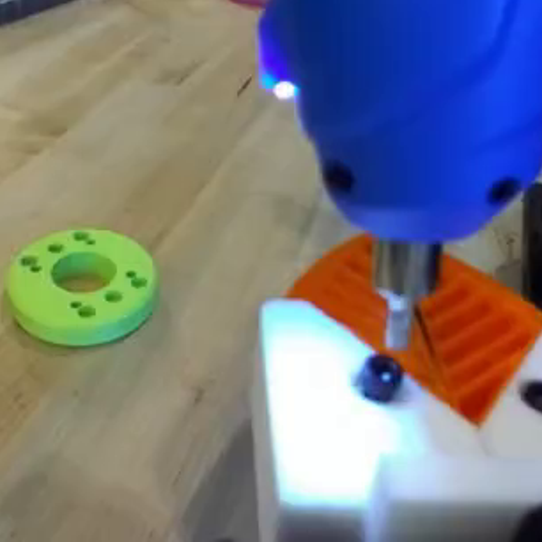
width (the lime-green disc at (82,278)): 3 inches
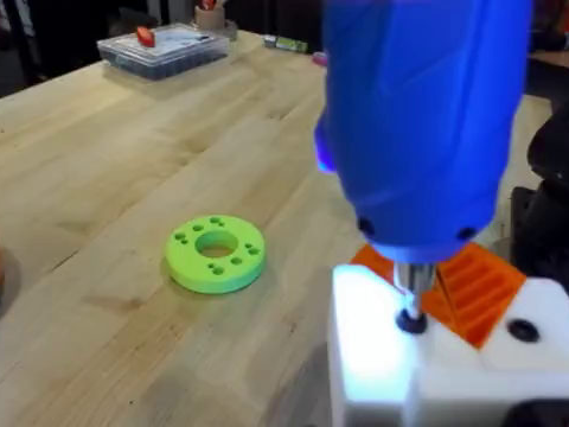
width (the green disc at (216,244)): 3 inches
